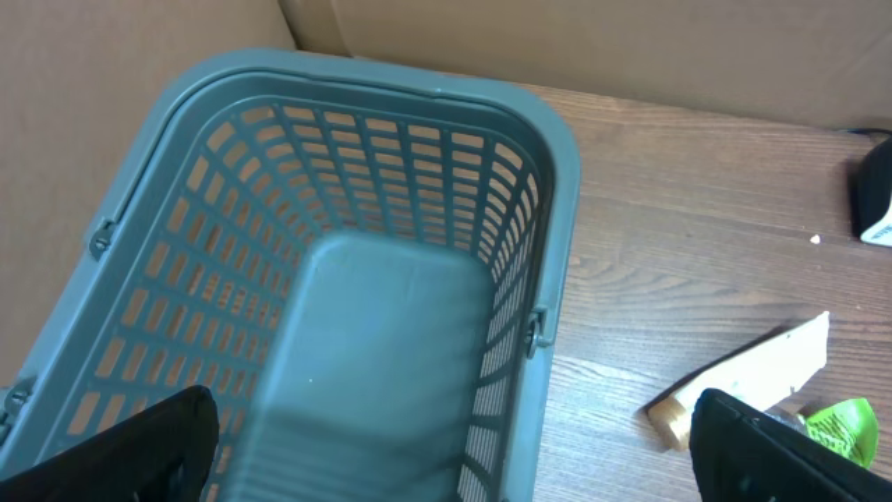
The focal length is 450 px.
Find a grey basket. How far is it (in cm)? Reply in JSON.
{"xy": [321, 271], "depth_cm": 54.7}
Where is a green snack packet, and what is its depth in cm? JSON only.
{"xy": [843, 427], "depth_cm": 44.9}
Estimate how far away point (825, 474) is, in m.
0.060
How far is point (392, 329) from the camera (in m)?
0.517
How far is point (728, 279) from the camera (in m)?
0.541
